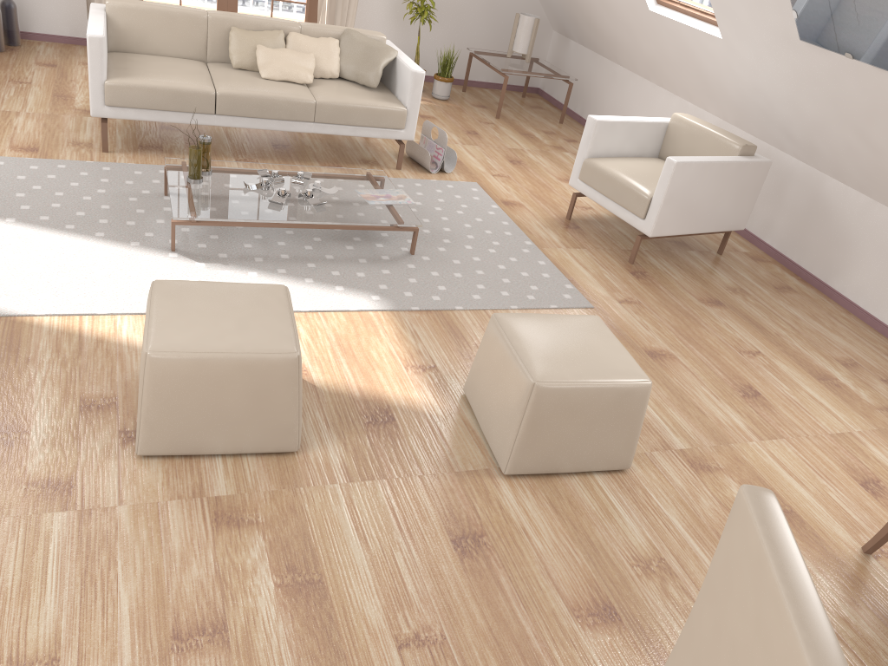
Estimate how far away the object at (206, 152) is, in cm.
380.1
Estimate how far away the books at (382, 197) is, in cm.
402.7
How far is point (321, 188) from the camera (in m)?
3.90
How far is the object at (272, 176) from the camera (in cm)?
393.9
